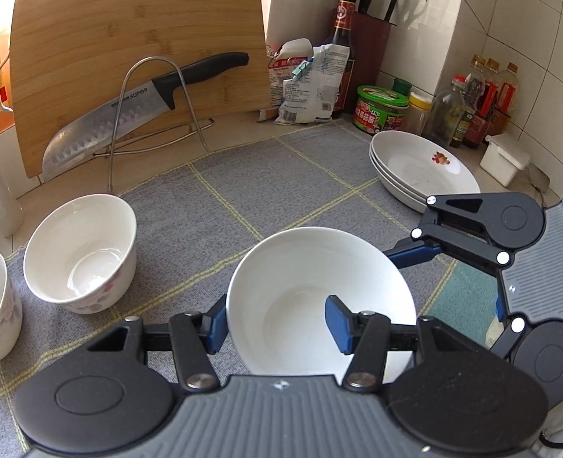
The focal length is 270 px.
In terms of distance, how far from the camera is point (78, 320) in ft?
0.574

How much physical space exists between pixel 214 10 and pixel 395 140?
13.14 inches

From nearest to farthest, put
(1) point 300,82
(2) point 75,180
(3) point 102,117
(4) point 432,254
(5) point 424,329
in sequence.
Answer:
(5) point 424,329 → (4) point 432,254 → (3) point 102,117 → (2) point 75,180 → (1) point 300,82

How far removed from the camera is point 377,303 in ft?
0.547

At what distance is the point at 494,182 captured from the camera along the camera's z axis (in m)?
0.466

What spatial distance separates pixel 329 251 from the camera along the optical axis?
180 millimetres

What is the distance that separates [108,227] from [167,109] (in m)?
0.163

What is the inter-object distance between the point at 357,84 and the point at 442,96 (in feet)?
0.588

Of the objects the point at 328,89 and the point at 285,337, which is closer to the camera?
the point at 285,337

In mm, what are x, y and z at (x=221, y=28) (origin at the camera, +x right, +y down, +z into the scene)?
(-81, -271, 289)

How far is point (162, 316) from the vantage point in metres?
0.195

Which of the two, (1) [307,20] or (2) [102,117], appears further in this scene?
(1) [307,20]

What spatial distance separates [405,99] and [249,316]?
1.620 ft

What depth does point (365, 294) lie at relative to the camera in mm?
173

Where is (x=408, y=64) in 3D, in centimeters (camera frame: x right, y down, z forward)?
(27.3, -35.8, 46.7)

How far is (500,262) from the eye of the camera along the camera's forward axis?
0.359ft

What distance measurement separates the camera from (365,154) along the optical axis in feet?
1.363
